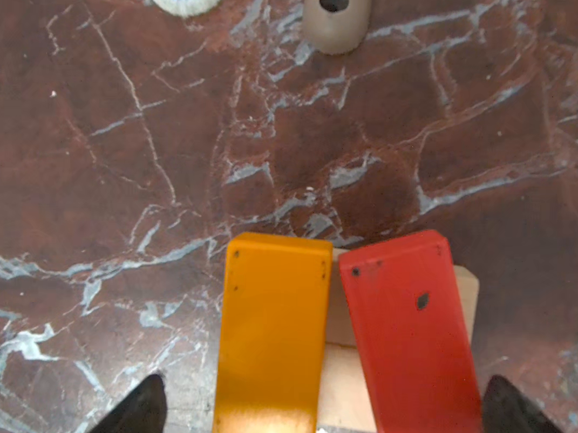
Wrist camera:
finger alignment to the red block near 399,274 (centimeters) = right 2.2, then up 2.5
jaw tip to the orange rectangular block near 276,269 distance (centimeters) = 3.1
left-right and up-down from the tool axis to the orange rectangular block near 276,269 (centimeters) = left 1.0, then up 2.4
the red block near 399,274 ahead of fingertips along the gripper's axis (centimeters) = 1.4
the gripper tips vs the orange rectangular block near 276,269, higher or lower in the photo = lower
